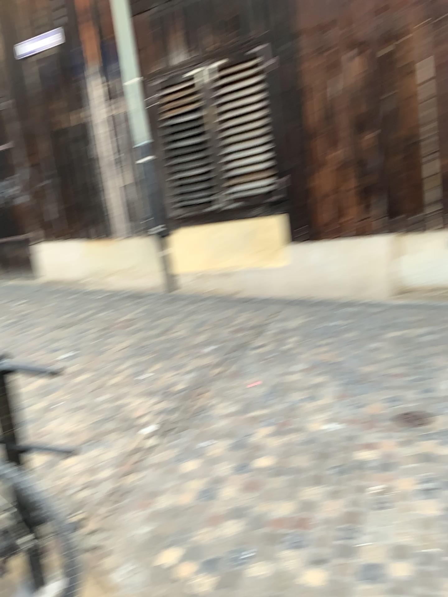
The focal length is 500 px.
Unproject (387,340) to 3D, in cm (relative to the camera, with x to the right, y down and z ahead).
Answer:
(140, 38, 431)

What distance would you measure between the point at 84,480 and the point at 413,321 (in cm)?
332

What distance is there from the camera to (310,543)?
2088mm

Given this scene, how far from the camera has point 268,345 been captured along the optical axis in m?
4.61

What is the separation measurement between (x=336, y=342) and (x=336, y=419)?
143cm

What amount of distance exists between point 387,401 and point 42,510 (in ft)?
7.49

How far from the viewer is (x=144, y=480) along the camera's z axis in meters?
2.69

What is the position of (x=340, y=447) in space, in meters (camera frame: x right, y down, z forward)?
(0.64, 0.84, 2.77)

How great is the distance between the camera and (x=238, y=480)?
2.60 m

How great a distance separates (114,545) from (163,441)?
884mm

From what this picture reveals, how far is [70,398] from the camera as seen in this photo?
373cm

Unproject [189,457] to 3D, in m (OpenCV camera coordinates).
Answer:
(-0.21, 0.93, 2.88)

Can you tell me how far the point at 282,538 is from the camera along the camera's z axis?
214 centimetres

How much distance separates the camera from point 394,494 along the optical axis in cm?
232

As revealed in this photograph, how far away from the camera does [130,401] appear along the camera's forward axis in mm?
3666

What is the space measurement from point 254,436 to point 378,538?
1078 millimetres

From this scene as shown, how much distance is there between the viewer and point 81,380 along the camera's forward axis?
4.09 meters
